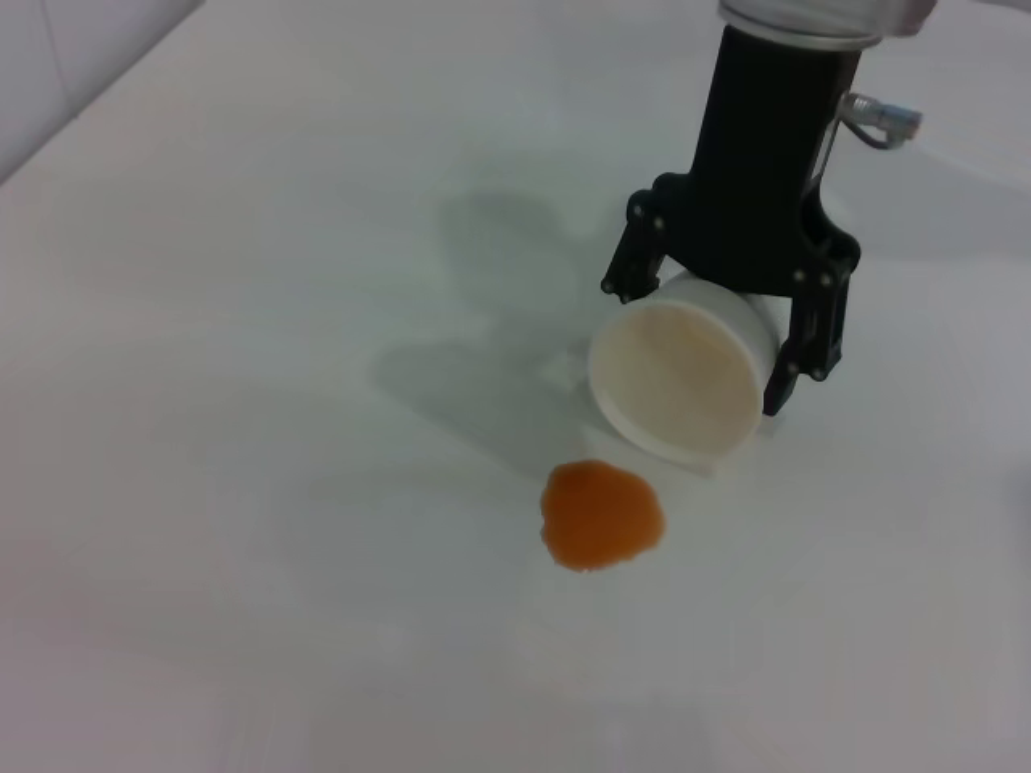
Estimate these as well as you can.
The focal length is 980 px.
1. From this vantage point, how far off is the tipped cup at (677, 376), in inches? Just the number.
15.8
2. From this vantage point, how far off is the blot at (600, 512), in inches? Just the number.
15.2
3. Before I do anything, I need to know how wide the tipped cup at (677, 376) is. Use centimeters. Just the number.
7.3
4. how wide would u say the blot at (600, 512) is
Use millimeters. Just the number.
48
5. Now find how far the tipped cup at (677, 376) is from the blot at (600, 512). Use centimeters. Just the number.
6.6
